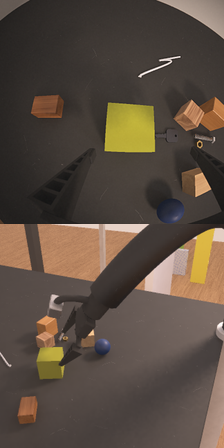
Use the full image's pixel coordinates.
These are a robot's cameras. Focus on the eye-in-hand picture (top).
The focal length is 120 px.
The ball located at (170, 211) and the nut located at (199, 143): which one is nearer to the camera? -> the ball
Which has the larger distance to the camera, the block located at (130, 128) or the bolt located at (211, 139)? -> the bolt
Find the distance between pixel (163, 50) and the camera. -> 226 millimeters
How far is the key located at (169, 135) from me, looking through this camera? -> 158 millimeters
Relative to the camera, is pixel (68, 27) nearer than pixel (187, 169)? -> no
